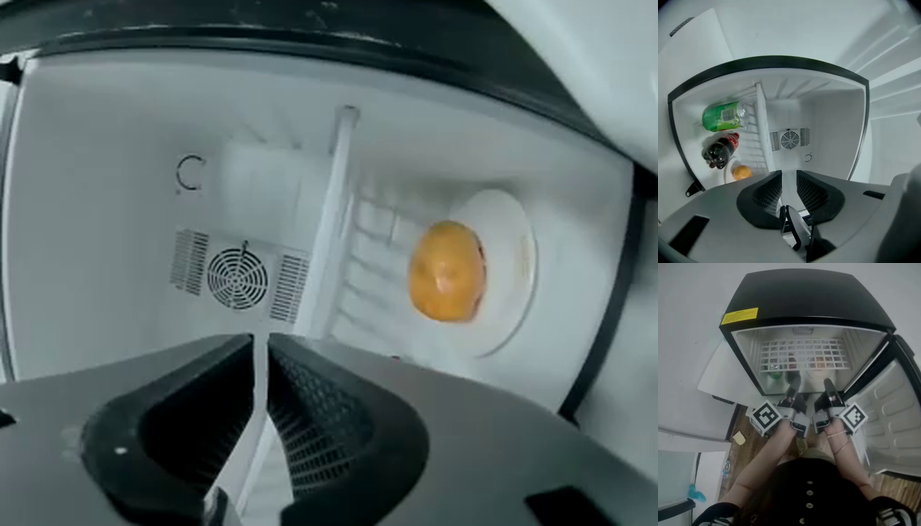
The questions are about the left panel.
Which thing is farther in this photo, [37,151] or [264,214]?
[264,214]

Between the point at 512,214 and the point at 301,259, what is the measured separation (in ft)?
0.83

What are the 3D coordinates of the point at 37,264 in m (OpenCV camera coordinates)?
(-0.257, 0.018, 0.161)

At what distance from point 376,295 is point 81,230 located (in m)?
0.37

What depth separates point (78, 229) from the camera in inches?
7.90

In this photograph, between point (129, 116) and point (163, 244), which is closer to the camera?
point (129, 116)

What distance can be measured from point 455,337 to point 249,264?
11.20 inches

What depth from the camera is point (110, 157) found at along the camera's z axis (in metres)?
0.21

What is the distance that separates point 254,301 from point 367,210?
0.20 meters

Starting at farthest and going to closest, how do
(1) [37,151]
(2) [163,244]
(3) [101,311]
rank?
(2) [163,244], (3) [101,311], (1) [37,151]

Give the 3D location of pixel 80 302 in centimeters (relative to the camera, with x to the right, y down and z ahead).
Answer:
(-27.2, 6.1, 23.2)

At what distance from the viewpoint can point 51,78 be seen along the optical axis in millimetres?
104

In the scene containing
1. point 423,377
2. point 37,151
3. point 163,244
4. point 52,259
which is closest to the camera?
point 423,377

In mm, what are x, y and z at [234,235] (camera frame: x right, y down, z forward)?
(-126, -34, 348)

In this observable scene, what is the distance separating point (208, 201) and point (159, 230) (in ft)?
0.29

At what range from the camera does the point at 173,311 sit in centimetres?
37.1

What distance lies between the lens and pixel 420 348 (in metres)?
0.40

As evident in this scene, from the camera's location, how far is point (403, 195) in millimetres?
350

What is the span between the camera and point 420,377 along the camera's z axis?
0.08 m

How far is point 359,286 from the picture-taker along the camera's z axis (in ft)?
1.25

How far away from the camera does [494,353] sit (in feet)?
0.96

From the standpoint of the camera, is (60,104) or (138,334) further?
(138,334)

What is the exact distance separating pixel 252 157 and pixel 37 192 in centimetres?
24.8
